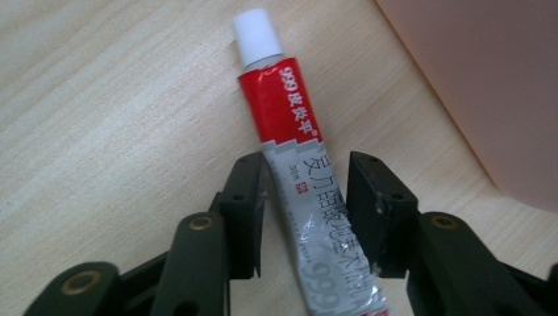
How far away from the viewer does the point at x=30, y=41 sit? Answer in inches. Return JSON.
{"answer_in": 3.7}
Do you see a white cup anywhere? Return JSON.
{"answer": false}
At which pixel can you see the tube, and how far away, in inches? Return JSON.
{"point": [290, 132], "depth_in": 3.7}
